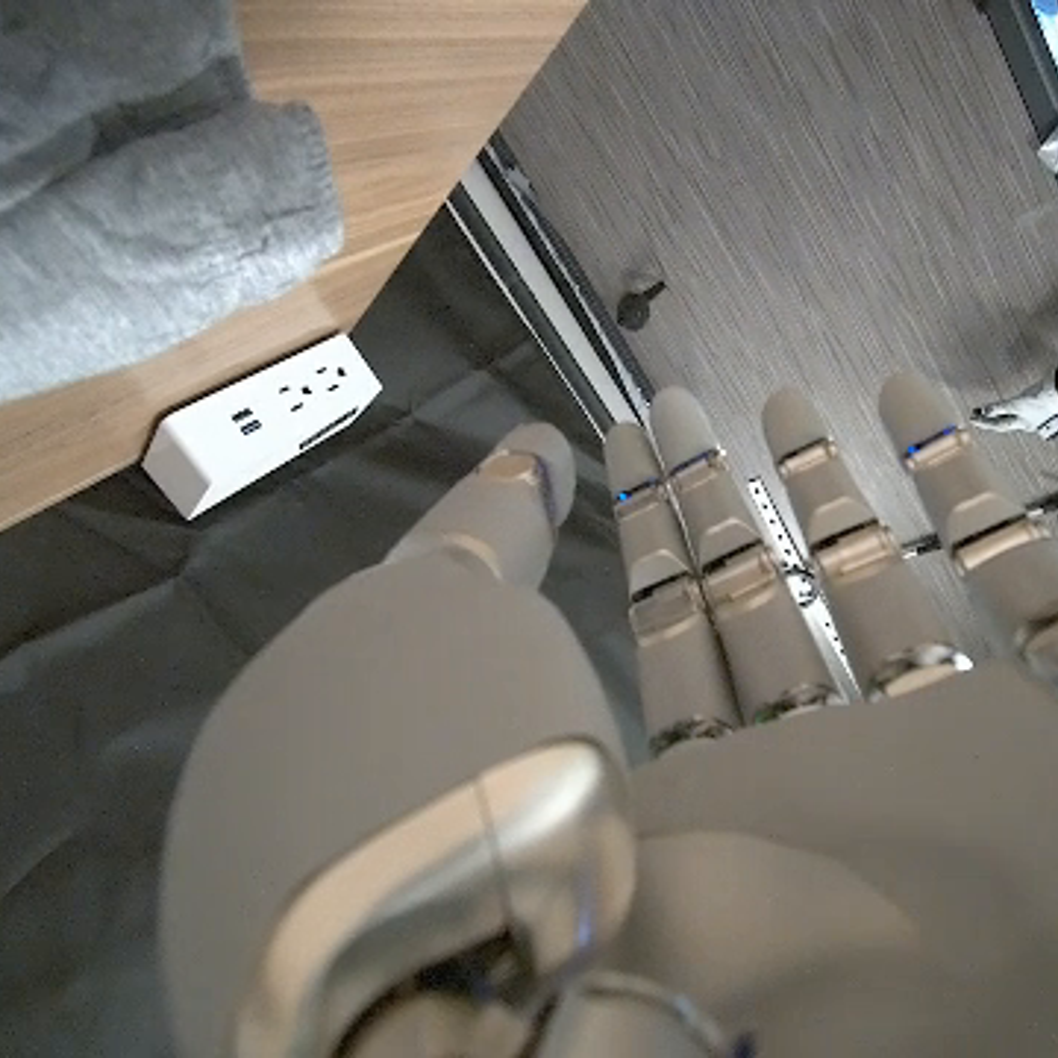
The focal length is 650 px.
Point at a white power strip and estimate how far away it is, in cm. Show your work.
Location: (233, 436)
Opposite edges: (156, 480), (363, 358)
Span in the image = √((363 - 156)² + (480 - 358)²) = 240 px
True span ≈ 14.6 cm
Depth = focal length × true span / span in the image = 650 × 14.6 / 240 = 39.5 cm
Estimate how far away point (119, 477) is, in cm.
40.2
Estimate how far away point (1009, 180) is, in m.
1.281
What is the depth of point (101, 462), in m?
0.362
